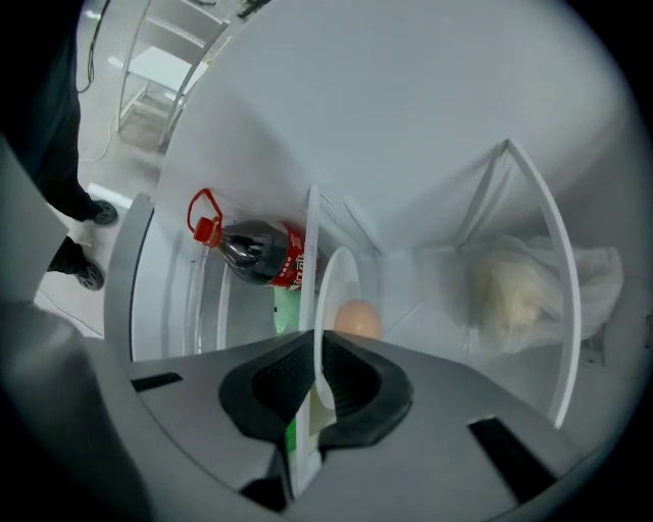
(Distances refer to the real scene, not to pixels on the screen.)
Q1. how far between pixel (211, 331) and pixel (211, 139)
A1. approx 272 millimeters

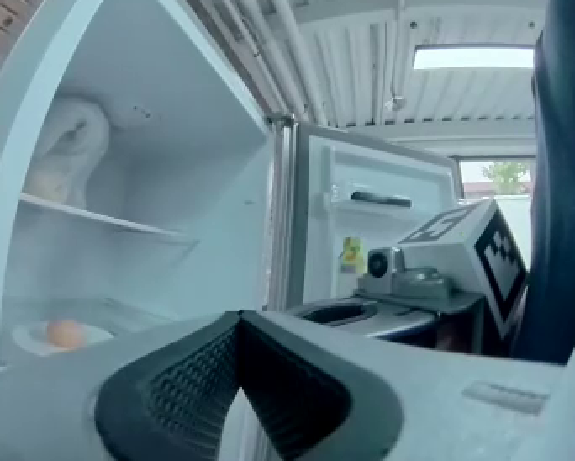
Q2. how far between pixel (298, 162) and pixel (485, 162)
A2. approx 3706 millimeters

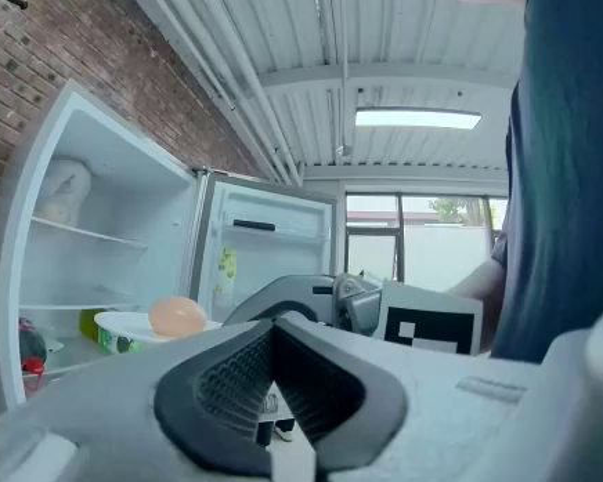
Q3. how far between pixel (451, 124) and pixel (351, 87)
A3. approx 1004 millimeters

